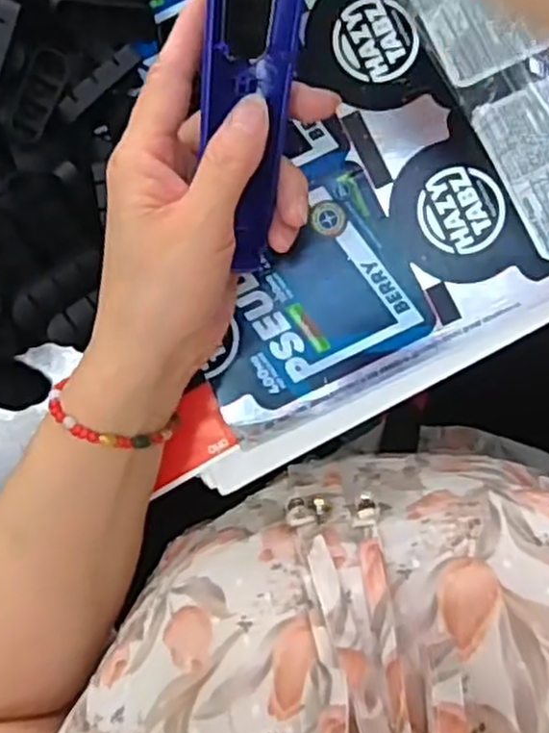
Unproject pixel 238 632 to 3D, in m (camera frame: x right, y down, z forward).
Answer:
(-0.011, 0.090, 0.274)

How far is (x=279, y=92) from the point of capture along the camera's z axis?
0.29 meters

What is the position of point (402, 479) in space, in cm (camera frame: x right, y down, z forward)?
(5.9, 4.9, 34.6)

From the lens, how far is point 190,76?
29.0 cm

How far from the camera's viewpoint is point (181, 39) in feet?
0.94

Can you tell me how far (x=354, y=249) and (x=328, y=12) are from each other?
12.1 cm

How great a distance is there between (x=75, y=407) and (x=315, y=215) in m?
0.15

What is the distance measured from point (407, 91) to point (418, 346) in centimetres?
12.8

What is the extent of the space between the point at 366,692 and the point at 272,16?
9.72 inches

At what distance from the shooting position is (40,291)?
0.35m

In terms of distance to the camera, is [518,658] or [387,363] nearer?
[518,658]

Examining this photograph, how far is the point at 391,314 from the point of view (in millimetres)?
366

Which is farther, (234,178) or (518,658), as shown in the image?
(234,178)

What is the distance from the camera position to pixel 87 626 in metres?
0.36

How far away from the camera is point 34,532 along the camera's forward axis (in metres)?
0.32

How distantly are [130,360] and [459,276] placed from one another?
0.17 metres

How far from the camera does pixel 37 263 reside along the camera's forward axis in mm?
351

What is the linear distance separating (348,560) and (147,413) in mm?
101

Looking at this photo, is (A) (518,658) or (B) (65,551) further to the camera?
(B) (65,551)

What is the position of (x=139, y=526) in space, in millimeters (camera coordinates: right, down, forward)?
(-61, 72, 367)

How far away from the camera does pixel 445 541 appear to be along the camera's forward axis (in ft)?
0.89

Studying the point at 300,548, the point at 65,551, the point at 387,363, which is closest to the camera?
the point at 300,548

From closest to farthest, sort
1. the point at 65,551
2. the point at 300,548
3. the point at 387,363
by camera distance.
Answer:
1. the point at 300,548
2. the point at 65,551
3. the point at 387,363
